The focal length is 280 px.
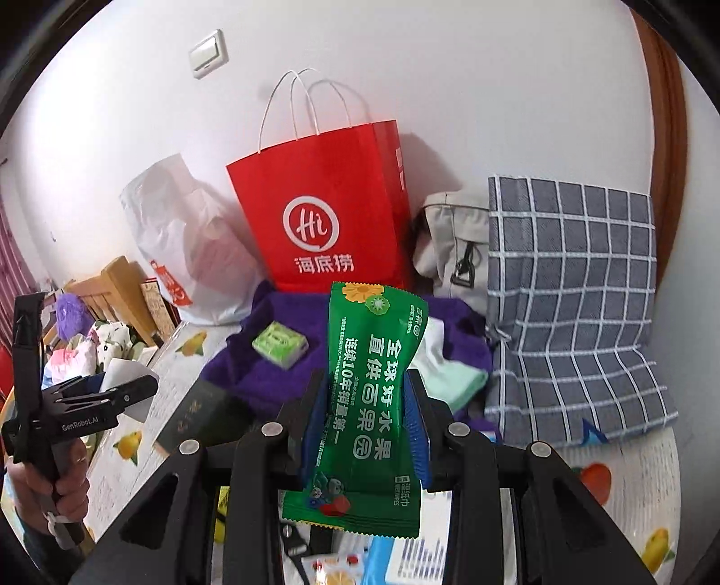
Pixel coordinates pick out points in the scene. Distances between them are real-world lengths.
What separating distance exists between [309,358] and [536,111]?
0.507 m

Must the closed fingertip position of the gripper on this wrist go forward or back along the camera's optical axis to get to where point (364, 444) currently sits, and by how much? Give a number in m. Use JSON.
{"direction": "back", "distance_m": 0.029}

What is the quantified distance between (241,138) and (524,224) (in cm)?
48.4

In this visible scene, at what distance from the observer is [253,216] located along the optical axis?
38.2 centimetres

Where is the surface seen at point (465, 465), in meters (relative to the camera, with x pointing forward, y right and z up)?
(0.061, 0.026, -0.042)

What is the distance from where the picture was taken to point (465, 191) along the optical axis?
12.01 inches

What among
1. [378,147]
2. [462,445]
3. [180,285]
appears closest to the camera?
[462,445]

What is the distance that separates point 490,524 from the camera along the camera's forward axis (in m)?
0.041

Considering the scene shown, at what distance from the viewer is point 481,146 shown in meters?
0.345

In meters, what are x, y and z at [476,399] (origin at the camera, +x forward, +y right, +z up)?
(0.276, 0.122, -0.103)

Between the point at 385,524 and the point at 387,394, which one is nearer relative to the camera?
the point at 385,524

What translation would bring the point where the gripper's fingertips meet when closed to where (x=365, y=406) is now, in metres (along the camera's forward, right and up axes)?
(-0.019, -0.001, -0.005)

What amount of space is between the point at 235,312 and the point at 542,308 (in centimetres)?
47.5

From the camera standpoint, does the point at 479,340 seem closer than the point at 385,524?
No

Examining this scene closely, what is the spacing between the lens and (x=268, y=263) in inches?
17.31

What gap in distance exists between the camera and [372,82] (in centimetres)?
31.7

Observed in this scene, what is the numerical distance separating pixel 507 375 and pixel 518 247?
0.137 m

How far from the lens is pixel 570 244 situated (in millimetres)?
242

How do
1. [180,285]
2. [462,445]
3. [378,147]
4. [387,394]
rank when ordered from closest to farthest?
1. [462,445]
2. [387,394]
3. [378,147]
4. [180,285]

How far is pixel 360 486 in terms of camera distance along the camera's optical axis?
0.293 feet

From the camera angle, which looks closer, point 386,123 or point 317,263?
point 386,123

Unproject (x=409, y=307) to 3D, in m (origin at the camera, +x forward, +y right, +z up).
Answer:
(0.138, 0.022, -0.001)

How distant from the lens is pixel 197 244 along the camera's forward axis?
0.374 meters

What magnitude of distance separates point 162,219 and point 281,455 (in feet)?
1.397

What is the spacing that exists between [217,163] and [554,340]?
0.653 metres

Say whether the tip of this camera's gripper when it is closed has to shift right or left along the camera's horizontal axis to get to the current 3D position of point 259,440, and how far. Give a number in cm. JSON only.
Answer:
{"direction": "left", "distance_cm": 3.2}

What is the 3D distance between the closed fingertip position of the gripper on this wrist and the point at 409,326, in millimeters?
34
